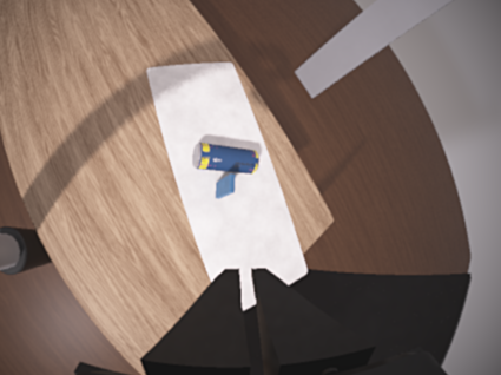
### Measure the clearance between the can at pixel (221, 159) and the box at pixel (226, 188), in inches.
0.8 inches

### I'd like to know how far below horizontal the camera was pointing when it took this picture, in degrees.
60°

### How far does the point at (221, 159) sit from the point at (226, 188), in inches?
2.4 inches

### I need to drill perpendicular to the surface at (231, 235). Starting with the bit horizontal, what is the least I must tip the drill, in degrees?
90°

